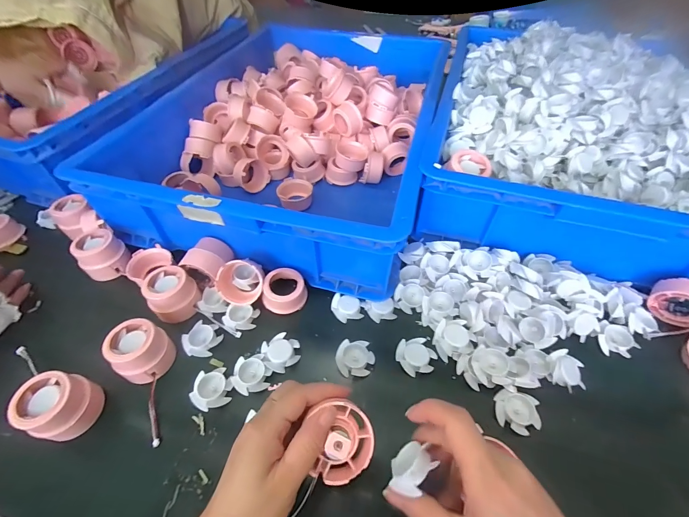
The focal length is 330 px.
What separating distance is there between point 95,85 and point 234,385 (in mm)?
743

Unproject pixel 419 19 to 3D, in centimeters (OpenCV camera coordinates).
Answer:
(25.7, -81.7, 111.7)

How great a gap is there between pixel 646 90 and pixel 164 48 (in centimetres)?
76.1

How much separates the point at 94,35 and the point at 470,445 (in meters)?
0.719

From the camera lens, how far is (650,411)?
12.74 inches

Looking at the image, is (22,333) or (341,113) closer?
(22,333)

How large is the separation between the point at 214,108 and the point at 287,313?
0.404 meters

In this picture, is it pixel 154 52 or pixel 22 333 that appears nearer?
pixel 22 333

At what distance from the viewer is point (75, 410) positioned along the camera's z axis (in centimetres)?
30.0

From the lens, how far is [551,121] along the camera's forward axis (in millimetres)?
421

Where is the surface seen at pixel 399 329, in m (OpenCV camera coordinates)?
(0.064, 0.083, 0.382)

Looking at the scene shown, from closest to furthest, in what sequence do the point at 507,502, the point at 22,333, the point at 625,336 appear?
the point at 507,502, the point at 625,336, the point at 22,333

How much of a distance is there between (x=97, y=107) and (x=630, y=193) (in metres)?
0.726

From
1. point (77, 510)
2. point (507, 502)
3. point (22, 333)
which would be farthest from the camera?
point (77, 510)

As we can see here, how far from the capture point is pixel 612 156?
0.423 metres

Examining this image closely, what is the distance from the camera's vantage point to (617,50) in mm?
473

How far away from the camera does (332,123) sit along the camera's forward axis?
556mm

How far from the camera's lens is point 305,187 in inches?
19.83

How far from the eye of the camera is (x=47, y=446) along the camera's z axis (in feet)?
1.589

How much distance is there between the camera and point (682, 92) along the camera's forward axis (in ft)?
1.442

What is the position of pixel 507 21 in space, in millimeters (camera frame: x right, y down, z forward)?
(515, -751, 1034)

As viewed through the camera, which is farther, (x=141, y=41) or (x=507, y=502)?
(x=141, y=41)

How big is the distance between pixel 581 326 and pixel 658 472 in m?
0.138
